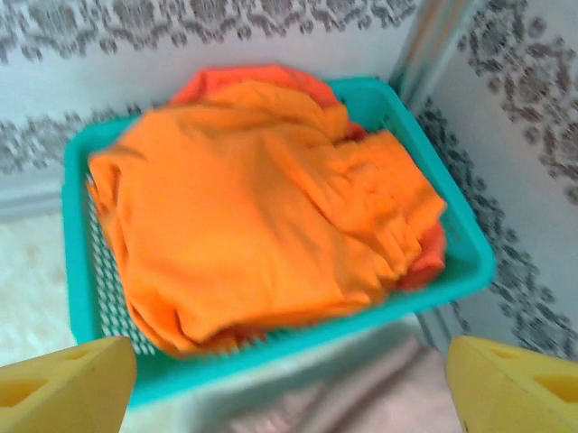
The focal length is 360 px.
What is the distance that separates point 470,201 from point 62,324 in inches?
17.42

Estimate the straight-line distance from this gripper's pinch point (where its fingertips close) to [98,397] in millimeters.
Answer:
45

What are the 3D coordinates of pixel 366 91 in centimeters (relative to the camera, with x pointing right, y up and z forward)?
(8.8, 14.7, 40.4)

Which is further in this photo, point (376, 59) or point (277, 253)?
point (376, 59)

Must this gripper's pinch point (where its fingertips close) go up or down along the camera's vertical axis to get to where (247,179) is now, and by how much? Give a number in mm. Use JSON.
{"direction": "up", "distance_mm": 69}

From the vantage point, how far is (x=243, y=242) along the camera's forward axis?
11.06 inches

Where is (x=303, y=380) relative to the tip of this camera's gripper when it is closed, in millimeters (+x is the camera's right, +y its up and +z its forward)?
(14, -125, 261)

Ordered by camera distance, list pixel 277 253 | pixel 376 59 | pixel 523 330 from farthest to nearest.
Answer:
pixel 376 59
pixel 523 330
pixel 277 253

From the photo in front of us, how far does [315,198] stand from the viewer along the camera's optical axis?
329 millimetres

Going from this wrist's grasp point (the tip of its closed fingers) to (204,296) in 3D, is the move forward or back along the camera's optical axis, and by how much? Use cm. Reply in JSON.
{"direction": "forward", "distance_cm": 18.1}

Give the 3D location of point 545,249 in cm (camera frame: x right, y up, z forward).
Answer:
(21.9, -2.5, 30.0)

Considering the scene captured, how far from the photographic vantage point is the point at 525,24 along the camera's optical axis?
0.278 m

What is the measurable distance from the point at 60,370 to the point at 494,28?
0.379 metres

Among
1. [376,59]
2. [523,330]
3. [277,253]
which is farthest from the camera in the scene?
[376,59]

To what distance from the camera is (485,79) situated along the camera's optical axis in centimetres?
32.5

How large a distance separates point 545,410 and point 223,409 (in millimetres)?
330

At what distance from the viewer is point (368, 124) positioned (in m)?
0.427

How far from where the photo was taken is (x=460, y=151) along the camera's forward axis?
0.377 meters

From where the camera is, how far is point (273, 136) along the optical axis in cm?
31.9

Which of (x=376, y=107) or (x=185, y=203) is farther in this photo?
(x=376, y=107)

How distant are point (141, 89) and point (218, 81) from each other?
0.078 metres

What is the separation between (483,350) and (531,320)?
0.316 metres

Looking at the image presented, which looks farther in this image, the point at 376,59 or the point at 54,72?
the point at 376,59

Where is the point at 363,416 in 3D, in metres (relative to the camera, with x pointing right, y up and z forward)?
(0.062, -0.165, 0.296)

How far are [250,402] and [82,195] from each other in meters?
0.248

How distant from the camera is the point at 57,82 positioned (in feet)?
1.041

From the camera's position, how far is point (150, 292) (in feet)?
0.912
